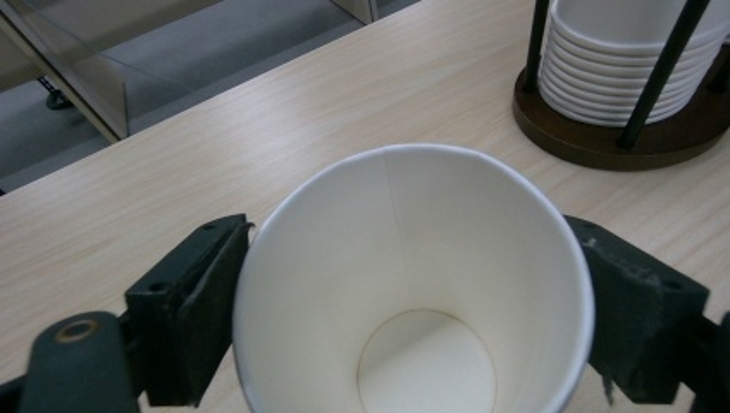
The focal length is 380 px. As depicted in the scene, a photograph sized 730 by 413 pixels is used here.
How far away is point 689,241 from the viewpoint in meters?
0.161

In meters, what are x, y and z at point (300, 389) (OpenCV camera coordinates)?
(-0.015, 0.041, 0.084)

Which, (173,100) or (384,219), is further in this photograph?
(173,100)

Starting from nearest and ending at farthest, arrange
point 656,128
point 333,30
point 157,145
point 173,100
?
point 656,128, point 157,145, point 173,100, point 333,30

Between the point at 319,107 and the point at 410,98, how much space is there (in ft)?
0.218

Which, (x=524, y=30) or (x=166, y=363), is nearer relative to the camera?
(x=166, y=363)

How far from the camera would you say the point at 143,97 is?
1584mm

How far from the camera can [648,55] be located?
161 millimetres

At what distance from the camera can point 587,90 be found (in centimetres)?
18.5

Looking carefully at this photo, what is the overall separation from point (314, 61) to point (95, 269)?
0.221 metres

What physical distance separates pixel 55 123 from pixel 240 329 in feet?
6.686

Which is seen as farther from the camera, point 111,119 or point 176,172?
point 111,119

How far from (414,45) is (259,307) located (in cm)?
27.9

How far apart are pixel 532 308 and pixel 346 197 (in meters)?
0.050

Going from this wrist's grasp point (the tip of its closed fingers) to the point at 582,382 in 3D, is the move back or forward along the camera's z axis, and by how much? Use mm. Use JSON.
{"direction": "forward", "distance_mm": 23}

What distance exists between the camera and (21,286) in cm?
21.5

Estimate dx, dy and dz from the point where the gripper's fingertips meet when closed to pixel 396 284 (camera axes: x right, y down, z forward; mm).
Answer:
(2, 20, 18)

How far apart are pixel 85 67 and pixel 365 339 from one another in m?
1.687

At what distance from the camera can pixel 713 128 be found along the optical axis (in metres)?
0.182

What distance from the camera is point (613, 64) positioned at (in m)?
0.169

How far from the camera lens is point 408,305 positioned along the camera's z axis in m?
0.157

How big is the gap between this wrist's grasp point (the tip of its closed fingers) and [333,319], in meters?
0.032

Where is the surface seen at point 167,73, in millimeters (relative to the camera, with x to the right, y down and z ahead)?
(-889, -603, 1672)

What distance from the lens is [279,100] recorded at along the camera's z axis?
28.9 centimetres

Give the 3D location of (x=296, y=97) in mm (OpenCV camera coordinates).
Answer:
(-52, -84, 287)

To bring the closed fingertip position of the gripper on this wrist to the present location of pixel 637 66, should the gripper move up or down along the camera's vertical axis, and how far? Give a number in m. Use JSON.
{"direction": "up", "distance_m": 0.070}

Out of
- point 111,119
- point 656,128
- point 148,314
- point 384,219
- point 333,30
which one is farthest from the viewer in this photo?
point 333,30
